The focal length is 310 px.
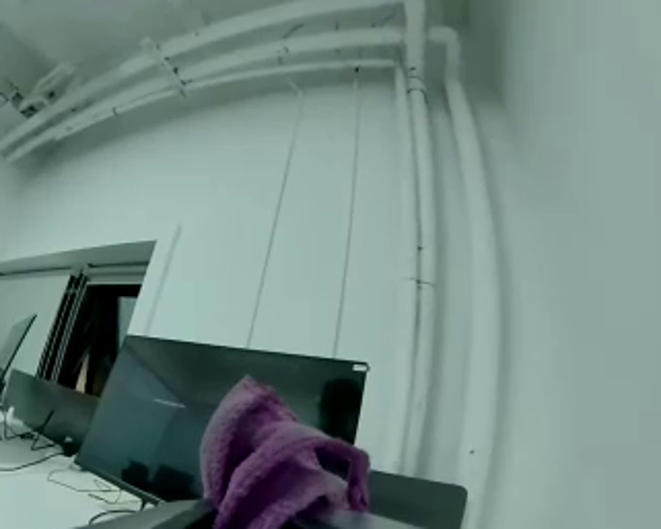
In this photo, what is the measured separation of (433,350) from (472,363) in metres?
0.129

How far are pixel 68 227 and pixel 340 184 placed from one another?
5.711 feet

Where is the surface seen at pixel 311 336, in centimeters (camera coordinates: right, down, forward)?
(-5.7, 23.9, 104.1)

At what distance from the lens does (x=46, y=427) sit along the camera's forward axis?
853 millimetres

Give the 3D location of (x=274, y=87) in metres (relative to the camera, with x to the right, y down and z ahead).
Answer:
(-0.285, -1.092, 1.874)

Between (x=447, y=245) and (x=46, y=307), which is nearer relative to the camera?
(x=447, y=245)

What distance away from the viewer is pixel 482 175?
1.197 metres

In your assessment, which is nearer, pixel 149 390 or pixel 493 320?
pixel 149 390

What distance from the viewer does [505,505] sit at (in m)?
0.697

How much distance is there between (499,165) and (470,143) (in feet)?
0.475

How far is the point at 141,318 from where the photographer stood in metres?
1.155

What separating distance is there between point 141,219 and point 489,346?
164.8cm

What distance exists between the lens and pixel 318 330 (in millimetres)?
1050

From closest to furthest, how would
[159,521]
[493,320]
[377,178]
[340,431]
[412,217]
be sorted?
[159,521]
[340,431]
[493,320]
[412,217]
[377,178]

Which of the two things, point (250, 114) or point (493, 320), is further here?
point (250, 114)

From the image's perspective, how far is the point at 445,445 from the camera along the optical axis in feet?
2.683

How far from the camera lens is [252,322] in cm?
109.8

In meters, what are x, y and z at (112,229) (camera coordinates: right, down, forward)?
(-1.193, -0.258, 1.513)

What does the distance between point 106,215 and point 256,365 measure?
5.324ft

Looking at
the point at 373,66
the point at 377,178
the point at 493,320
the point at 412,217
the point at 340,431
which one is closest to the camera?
the point at 340,431

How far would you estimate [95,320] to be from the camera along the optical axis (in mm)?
1665

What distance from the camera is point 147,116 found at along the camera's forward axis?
82.95 inches

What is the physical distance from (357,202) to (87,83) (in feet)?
6.410
